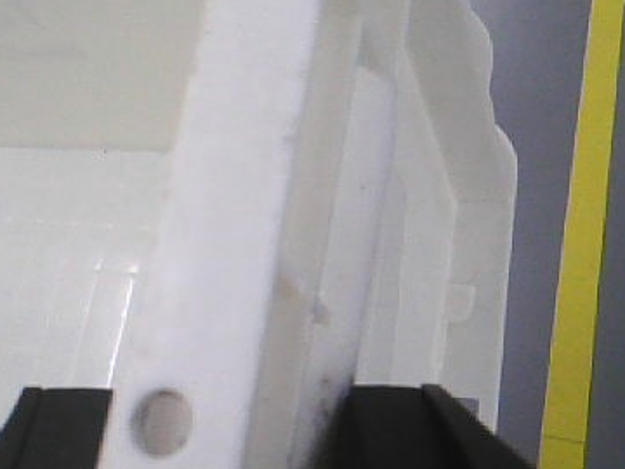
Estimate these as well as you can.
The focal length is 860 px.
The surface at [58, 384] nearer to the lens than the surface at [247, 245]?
No.
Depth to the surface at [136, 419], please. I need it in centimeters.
~7.7 cm.
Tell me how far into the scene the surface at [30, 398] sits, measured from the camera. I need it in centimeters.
~9.8 cm.
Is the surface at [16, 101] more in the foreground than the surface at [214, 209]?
No.
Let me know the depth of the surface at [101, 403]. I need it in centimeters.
~9.5 cm.
